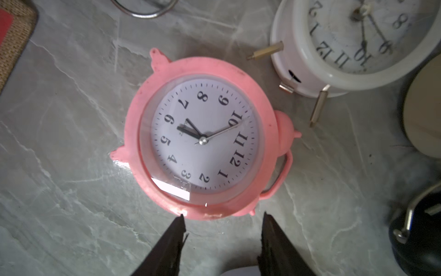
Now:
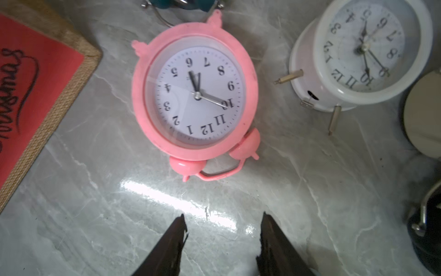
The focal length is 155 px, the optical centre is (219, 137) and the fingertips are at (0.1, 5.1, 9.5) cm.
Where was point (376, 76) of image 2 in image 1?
[374, 52]
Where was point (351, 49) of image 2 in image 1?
[346, 12]
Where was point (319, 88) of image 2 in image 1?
[301, 69]
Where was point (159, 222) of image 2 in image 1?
[120, 214]
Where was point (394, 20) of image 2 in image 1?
out of view
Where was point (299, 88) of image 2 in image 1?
[280, 65]
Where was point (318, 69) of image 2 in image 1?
[300, 44]
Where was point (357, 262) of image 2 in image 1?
[331, 261]
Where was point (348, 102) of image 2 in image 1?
[337, 88]
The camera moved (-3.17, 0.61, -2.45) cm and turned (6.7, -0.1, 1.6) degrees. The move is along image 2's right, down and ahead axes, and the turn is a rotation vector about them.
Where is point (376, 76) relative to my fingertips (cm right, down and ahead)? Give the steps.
In image 1: (374, 52)
Lens distortion: small, but non-square pixels can throw off triangulation
Estimated depth ≈ 12.3 cm
Right of the camera ≈ 12.5 cm
Down from the camera ≈ -4.6 cm
Offset = (right, down, depth) - fingertips = (12.5, -4.6, 12.3) - (0.1, 5.1, 9.5) = (12.4, -9.7, 2.8) cm
Between the fingers? no
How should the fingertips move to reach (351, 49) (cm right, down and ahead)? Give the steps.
In image 1: (346, 12)
Lens distortion: small
Without the rotation = (346, 12) rotated by (-6.7, 0.1, -1.6) degrees = (333, 36)
Parallax in x = 333 - 351 = -18 px
Pixels from centre = 333 - 219 = 114 px
Depth = (focal length * move right - pixels from centre * move ahead) / parallax = (155 * (-3.17) - 114 * (-2.45)) / (-18) = (-491.35 - (-279.3)) / (-18) = -212.05 / (-18) = 11.8 cm
Right of the camera ≈ 10.1 cm
Down from the camera ≈ -6.3 cm
Offset = (right, down, depth) - fingertips = (10.1, -6.3, 11.8) - (0.1, 5.1, 9.5) = (10.0, -11.4, 2.3) cm
Between the fingers? no
